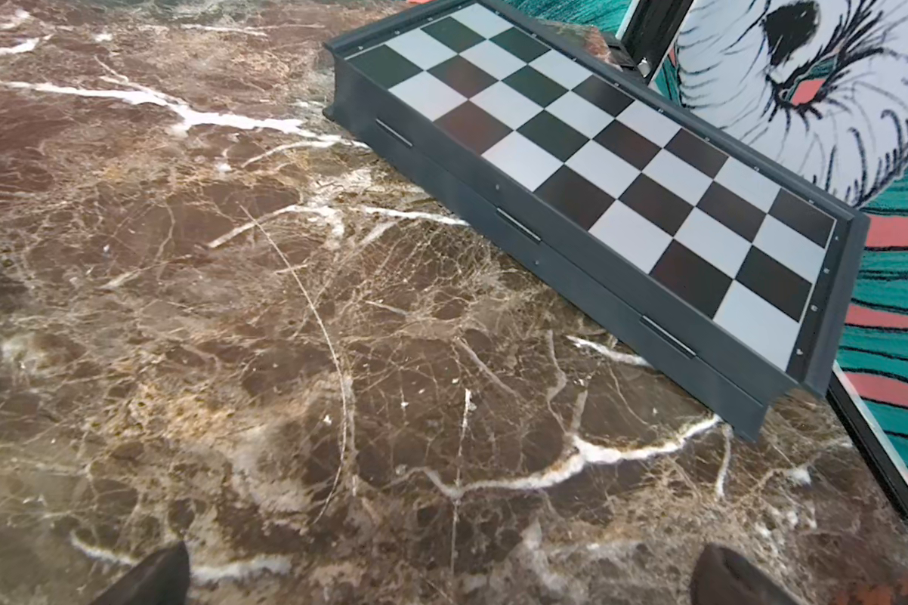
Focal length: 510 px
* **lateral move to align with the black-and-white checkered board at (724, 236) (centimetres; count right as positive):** +12.3
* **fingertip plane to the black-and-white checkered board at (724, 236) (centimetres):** 14.3
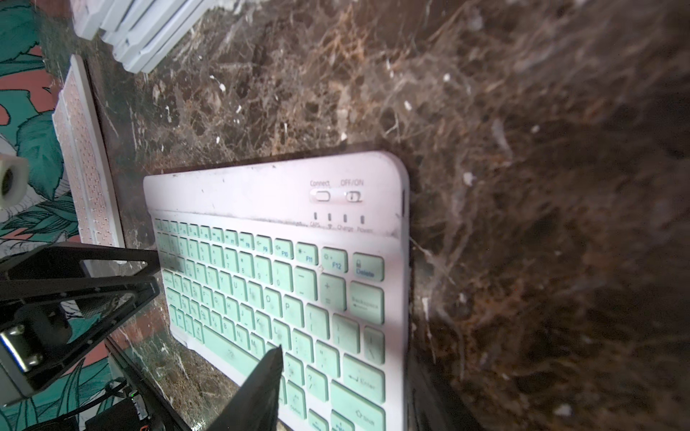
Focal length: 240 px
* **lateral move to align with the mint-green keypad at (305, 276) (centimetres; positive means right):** -1.7
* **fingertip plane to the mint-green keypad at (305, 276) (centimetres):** 2.6
